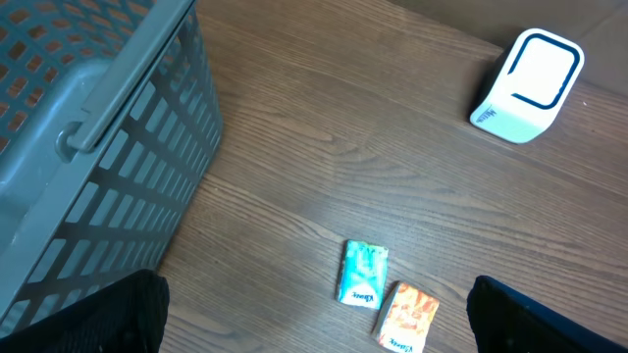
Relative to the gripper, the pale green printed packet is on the right.
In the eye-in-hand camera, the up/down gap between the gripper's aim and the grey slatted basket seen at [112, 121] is 2.7 centimeters up.
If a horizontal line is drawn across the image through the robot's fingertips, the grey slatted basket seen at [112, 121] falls above it.
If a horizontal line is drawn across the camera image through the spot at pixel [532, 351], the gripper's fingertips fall above it.
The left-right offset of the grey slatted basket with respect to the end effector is 10.3 centimeters left.
